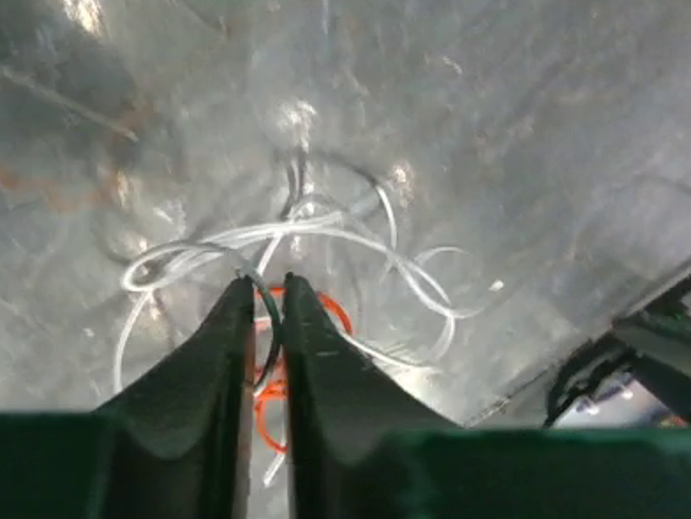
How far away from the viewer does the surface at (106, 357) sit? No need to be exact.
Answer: Looks like 18 cm.
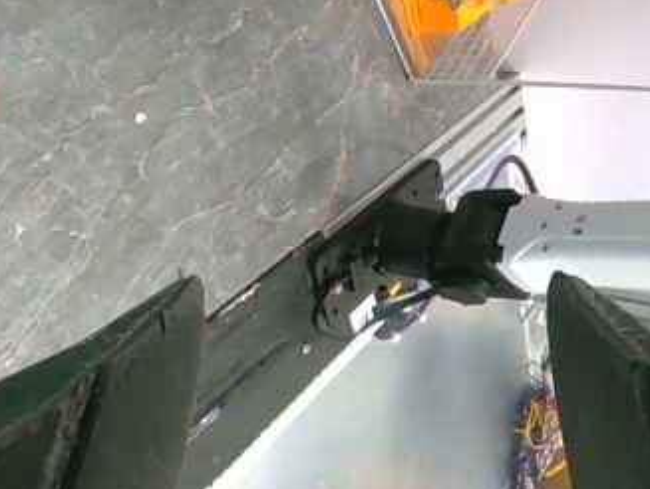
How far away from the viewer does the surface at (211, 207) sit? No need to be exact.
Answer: Looks like 54 cm.
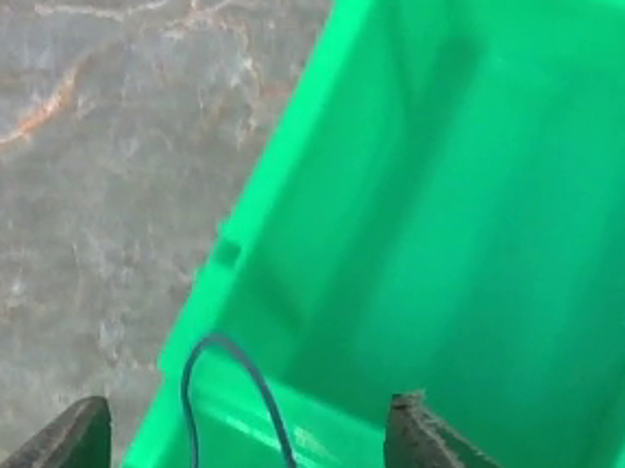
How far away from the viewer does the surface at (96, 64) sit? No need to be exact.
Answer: Looks like 35 cm.
